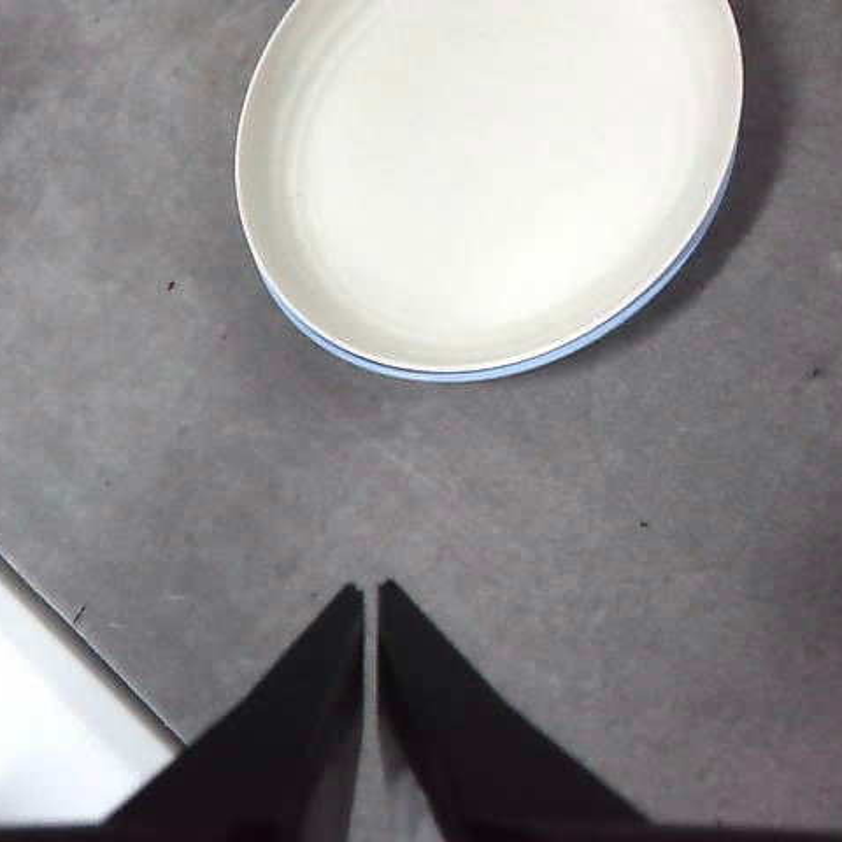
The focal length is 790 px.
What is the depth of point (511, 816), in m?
0.067
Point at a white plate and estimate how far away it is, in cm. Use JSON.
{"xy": [476, 179], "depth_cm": 33.7}
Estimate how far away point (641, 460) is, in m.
0.290
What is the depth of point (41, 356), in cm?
40.4
